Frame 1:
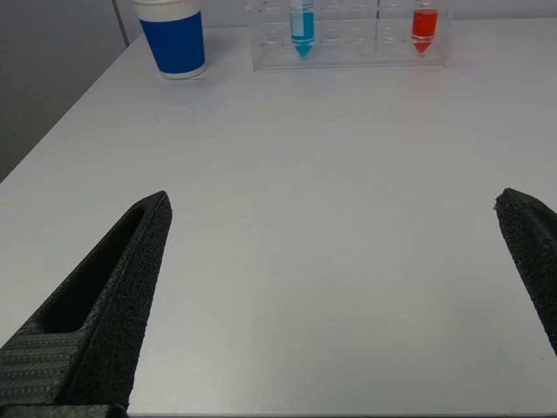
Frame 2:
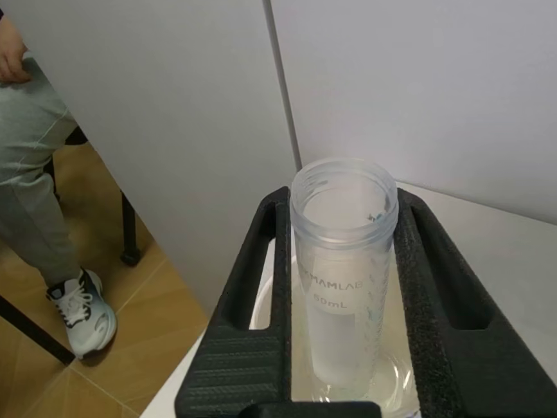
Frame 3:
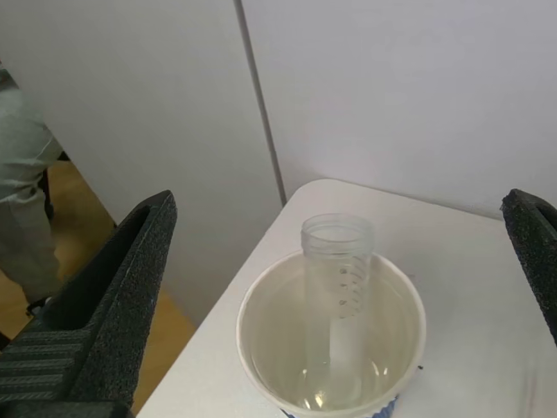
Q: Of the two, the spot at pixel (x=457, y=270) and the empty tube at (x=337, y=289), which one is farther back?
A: spot at pixel (x=457, y=270)
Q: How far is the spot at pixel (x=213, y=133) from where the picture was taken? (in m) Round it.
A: 0.44
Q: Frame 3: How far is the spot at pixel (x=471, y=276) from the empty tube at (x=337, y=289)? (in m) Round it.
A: 0.14
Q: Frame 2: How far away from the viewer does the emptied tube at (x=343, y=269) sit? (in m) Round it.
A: 0.12
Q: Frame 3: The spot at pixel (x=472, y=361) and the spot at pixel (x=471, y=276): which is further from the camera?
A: spot at pixel (x=471, y=276)
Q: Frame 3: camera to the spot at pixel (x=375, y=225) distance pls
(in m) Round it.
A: 0.34
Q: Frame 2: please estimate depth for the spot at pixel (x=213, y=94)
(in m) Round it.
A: 0.42
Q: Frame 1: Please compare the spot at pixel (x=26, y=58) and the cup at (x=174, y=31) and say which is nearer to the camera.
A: cup at (x=174, y=31)
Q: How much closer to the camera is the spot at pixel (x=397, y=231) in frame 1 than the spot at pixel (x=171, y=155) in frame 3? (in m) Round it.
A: 0.22
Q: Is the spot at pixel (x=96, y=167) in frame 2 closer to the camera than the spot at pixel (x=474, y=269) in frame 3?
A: no
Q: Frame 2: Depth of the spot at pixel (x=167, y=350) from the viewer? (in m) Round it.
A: 1.12
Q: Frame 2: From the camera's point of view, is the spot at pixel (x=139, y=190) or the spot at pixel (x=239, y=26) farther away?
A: spot at pixel (x=139, y=190)
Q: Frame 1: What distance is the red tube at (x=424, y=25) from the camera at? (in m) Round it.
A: 0.48
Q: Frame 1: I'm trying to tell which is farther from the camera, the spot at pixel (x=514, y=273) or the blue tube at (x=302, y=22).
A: blue tube at (x=302, y=22)
